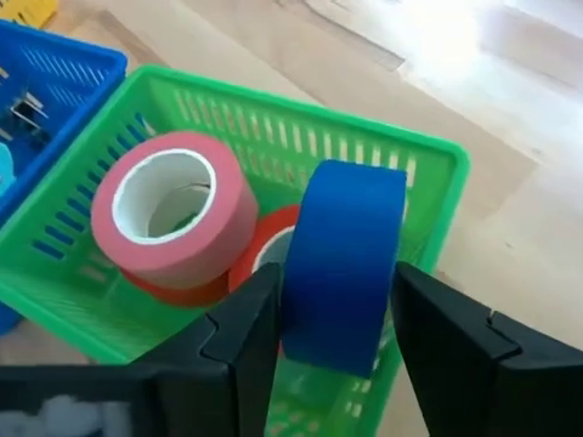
greater camera distance (the point at 304,301, the point at 6,363): The point at 6,363.
distance to the point at 63,58 minus distance to the point at 171,192: 42 millimetres.
depth at the point at 473,350: 68 millimetres.
camera range to the point at 179,238: 134 millimetres.
the point at 26,327 z distance from camera: 196 millimetres.
